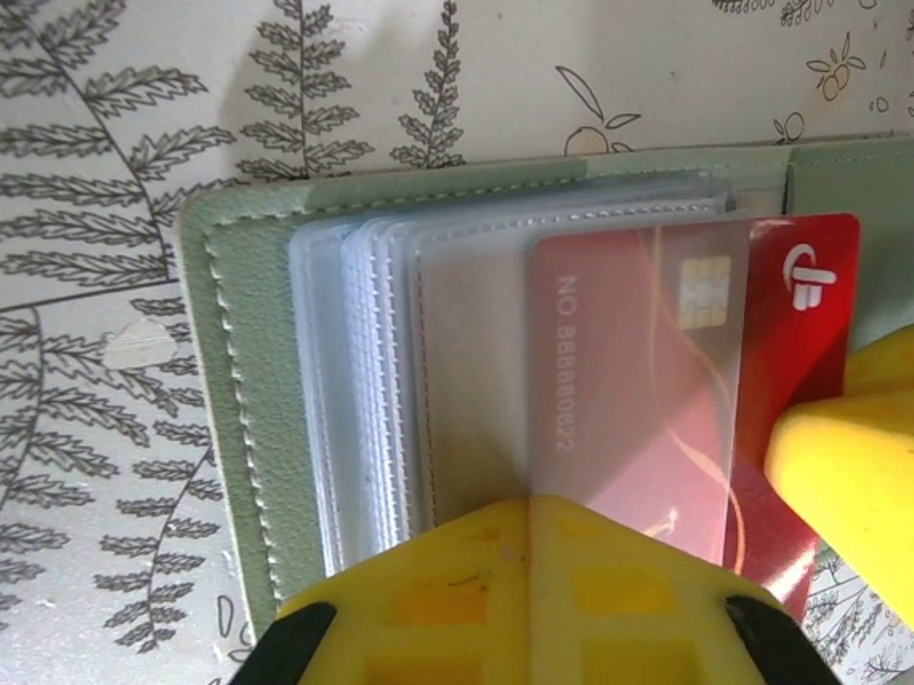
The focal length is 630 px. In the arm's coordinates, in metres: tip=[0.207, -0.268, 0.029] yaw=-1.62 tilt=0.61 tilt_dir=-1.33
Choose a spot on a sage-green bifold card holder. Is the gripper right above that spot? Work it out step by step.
Sage-green bifold card holder: at (900, 183)
Spot straight below the gripper: (480, 483)
Offset right in the image ≈ 0.106 m
Offset up in the image ≈ 0.043 m
Image right, in the arm's axes = (cos(yaw), sin(yaw)) = (cos(-1.62), sin(-1.62)) = (-0.049, -0.999)
Image up, in the arm's axes = (-sin(yaw), cos(yaw)) = (0.999, -0.049)
Move = offset right · image right + offset up · image up = 0.106 · (-0.049, -0.999) + 0.043 · (0.999, -0.049) = (0.038, -0.108) m
Goal = tip + move = (0.207, -0.268) + (0.038, -0.108) = (0.245, -0.376) m
Length of the move = √(0.038² + (-0.108)²) = 0.114 m
Lined up (within 0.02 m)? 0.114 ≥ 0.02, so no
